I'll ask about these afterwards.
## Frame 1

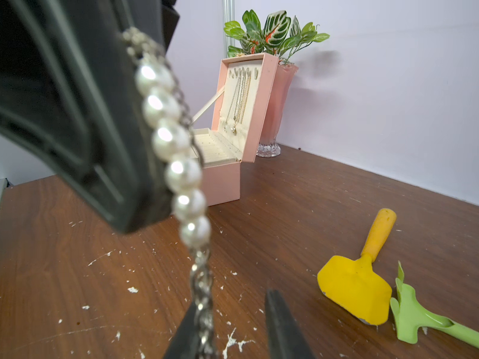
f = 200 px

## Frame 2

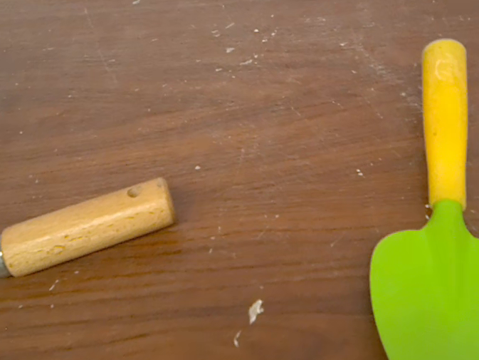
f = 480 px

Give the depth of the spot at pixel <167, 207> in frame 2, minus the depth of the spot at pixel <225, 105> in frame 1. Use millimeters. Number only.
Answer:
-277
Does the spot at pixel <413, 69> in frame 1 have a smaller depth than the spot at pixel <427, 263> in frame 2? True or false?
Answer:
False
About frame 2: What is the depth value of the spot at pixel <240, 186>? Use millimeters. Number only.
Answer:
279
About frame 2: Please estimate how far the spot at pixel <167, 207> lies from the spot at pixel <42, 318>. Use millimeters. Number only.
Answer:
74
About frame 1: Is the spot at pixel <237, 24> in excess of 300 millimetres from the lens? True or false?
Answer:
True
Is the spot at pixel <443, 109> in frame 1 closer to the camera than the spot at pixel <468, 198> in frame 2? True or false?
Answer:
False
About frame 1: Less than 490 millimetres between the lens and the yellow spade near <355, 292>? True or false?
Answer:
True
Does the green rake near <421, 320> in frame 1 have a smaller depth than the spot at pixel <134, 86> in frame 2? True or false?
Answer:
True
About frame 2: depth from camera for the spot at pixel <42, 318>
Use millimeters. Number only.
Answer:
231
